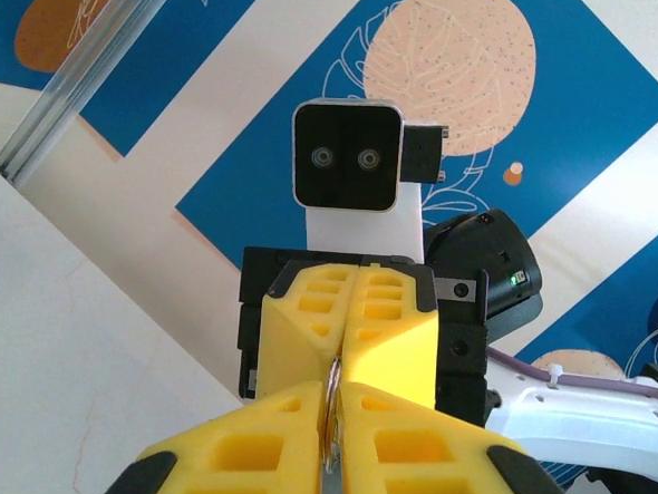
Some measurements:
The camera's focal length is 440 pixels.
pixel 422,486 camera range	6 cm
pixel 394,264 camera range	16 cm
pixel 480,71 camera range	61 cm
